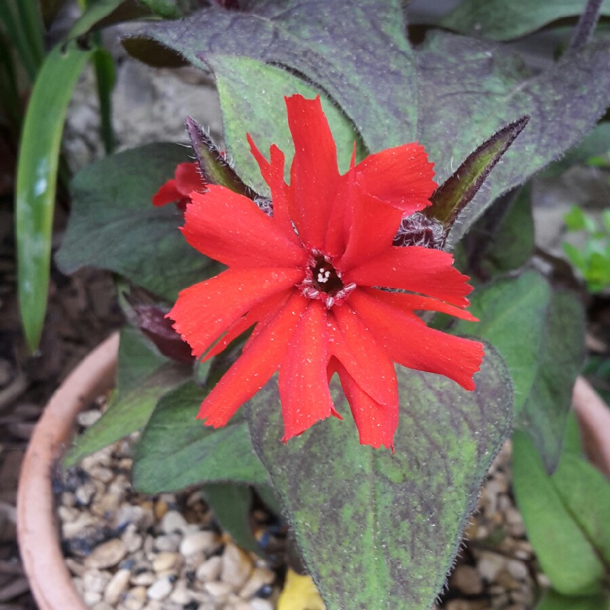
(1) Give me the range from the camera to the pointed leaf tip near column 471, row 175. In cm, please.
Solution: The pointed leaf tip near column 471, row 175 sits about 15 cm away.
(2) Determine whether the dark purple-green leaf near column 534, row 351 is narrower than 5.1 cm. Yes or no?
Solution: yes
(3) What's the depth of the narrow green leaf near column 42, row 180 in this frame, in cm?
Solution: Its depth is about 24 cm.
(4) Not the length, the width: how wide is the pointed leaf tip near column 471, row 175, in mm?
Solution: I'd estimate 5 mm.
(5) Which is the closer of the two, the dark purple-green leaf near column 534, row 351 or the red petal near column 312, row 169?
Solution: the red petal
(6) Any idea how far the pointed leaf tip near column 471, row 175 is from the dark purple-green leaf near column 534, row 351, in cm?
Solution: Around 6 cm, point to point.
